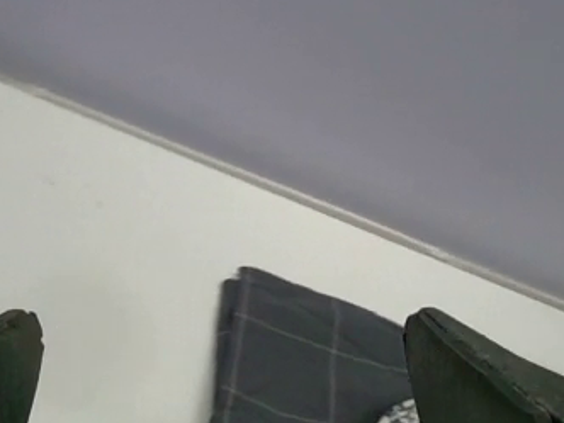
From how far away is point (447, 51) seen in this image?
2.381ft

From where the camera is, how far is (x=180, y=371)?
545 mm

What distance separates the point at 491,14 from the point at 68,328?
20.34 inches

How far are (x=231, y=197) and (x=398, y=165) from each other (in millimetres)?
208

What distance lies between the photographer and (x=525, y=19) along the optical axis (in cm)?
70.1

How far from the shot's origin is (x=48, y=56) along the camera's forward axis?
758 mm

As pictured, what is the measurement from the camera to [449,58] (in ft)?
2.398

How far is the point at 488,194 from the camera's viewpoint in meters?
0.831

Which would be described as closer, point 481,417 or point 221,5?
point 481,417

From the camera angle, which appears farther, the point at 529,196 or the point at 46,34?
the point at 529,196

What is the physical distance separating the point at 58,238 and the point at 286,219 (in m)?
0.272

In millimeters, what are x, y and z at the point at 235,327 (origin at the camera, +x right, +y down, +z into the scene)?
(-42, 104, 591)

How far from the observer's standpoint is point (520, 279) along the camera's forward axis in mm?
904

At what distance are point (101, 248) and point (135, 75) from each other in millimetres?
245

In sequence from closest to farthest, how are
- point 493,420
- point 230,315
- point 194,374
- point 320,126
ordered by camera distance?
point 493,420 → point 194,374 → point 230,315 → point 320,126

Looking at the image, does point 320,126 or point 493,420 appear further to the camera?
point 320,126

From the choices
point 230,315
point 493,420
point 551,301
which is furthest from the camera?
point 551,301

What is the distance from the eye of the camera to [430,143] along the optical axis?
0.793 meters

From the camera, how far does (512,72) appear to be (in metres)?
0.734

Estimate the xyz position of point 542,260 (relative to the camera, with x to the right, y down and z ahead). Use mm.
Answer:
(342, 66, 885)

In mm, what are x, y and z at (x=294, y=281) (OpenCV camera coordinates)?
(13, 73, 693)

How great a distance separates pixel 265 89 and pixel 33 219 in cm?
30.4

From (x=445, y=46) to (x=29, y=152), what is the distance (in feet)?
1.474
